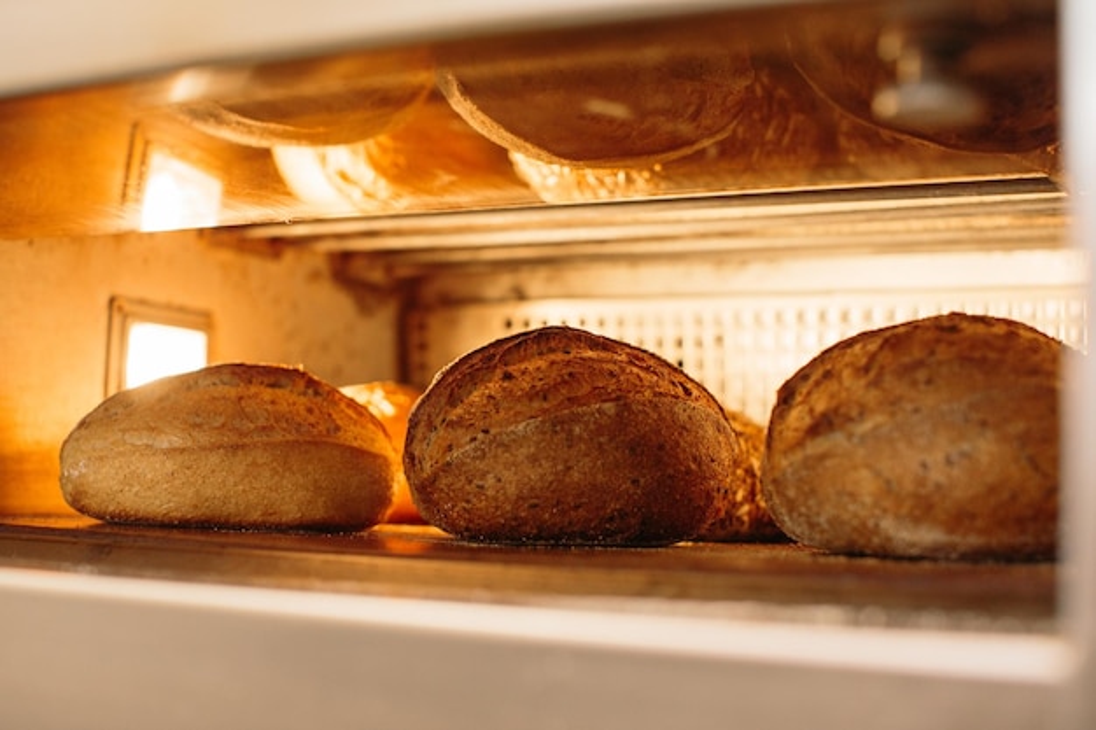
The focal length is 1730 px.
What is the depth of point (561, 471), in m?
1.09
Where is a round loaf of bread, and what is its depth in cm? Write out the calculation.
Pixel: (569, 443)
Opposite edges: (408, 436), (737, 450)
Apparent span = √((737 - 408)² + (450 - 436)²) = 329 px
Physical span ≈ 21.2 cm
Distance from the camera = focal length × physical span / apparent span = 1730 × 21.2 / 329 = 111.5 cm
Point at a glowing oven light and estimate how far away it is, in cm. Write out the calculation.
Pixel: (161, 352)
Opposite edges: (126, 359), (207, 342)
Apparent span = √((207 - 126)² + (359 - 342)²) = 83 px
Physical span ≈ 6.9 cm
Distance from the camera = focal length × physical span / apparent span = 1730 × 6.9 / 83 = 143.8 cm
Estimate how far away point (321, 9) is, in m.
0.85
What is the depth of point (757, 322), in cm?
154.8
